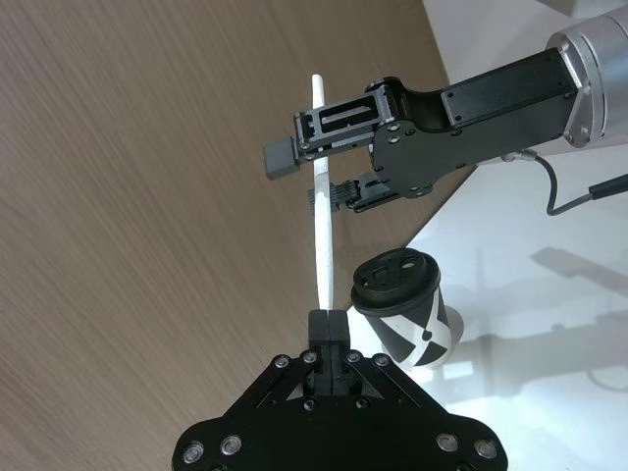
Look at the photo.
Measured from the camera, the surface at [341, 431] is 4 inches away.
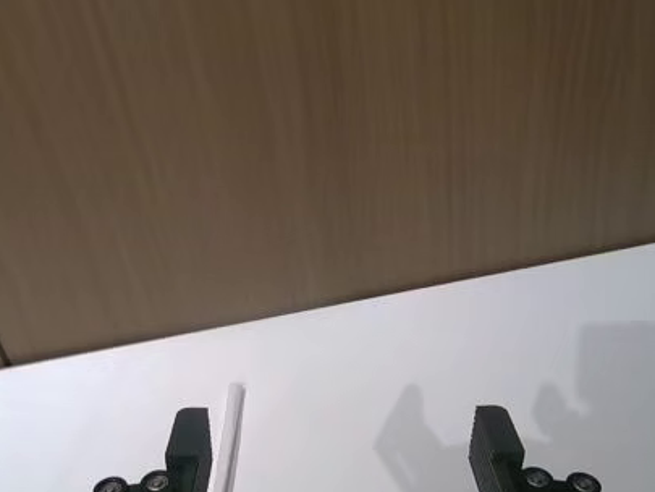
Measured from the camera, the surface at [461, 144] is 17 inches away.
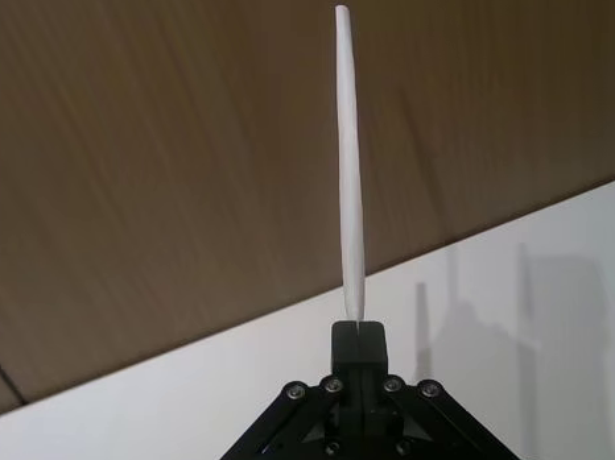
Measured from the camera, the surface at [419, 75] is 16 inches away.
